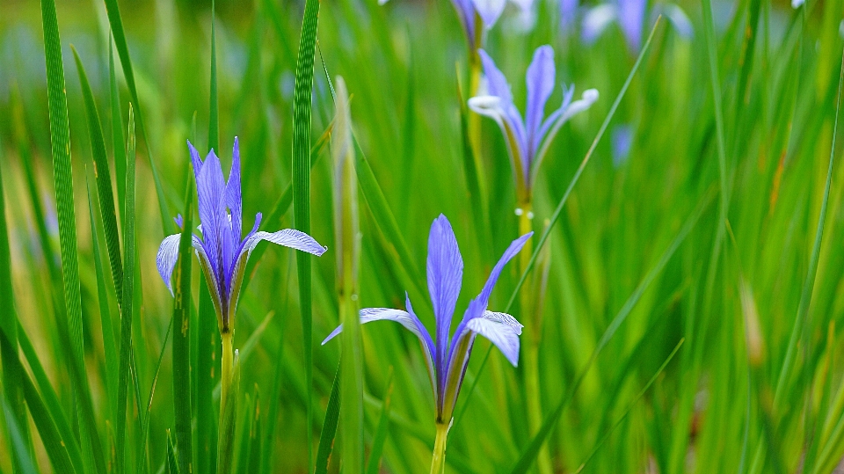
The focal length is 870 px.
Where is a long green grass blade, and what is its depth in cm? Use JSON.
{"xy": [105, 315], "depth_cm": 29.1}
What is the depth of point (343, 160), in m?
0.215
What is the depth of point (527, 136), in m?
0.414
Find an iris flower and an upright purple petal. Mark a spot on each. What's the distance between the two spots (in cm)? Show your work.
Iris flower: pixel (444, 309), depth ≈ 27.1 cm
Upright purple petal: pixel (443, 280), depth ≈ 26.7 cm
Gap across the image ≈ 0.9 cm
Depth gap = 27.1 − 26.7 = 0.4 cm
Distance = √(gap across the image² + depth gap²) = √(0.9² + 0.4²) = 1.0 cm
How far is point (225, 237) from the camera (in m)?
0.279
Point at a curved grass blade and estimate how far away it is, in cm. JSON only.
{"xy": [559, 206], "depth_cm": 31.4}
